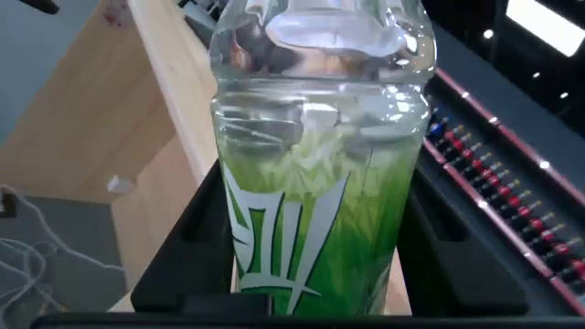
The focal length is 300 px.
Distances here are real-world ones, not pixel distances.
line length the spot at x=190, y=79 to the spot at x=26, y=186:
42 in
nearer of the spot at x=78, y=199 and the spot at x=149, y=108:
The spot at x=149, y=108
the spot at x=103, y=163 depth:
50 in
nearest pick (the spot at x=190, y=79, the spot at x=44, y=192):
The spot at x=190, y=79
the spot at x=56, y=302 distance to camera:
41 in
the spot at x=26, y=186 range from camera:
47 in
